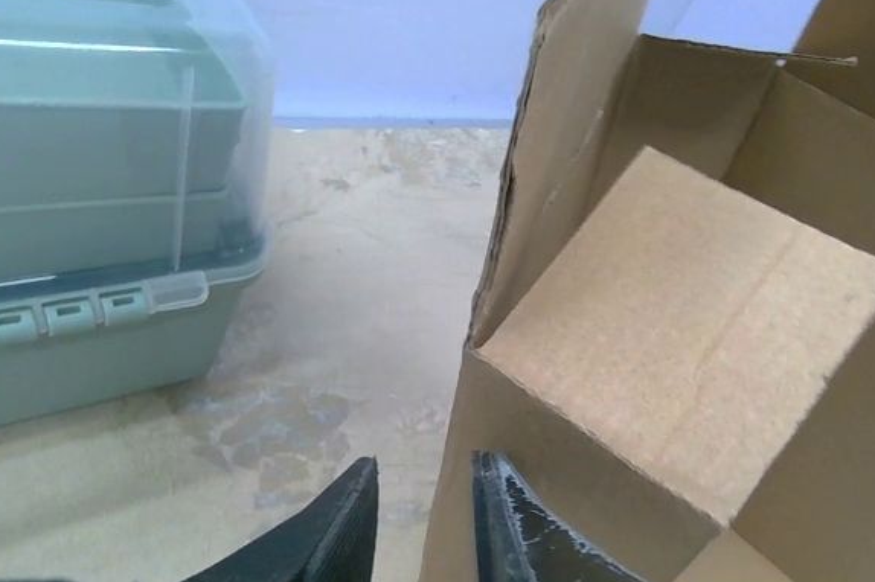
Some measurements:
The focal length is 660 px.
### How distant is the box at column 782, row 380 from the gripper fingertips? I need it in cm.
7.5

